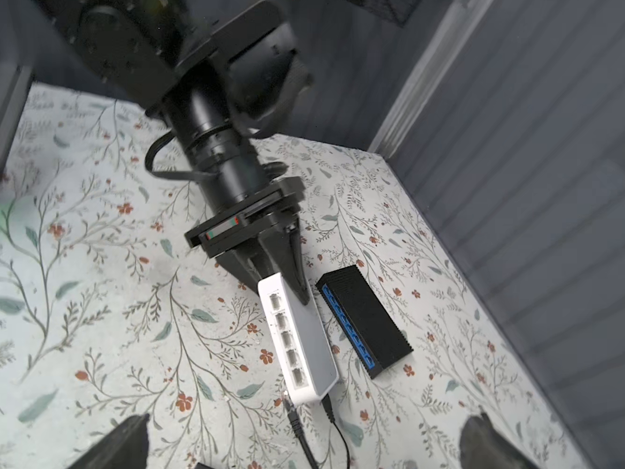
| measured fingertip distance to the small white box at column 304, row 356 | 6.9 in. |
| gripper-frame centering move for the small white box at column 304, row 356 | 0.1 in to the right; 4.2 in down. |
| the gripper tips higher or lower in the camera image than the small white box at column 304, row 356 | Lower. |
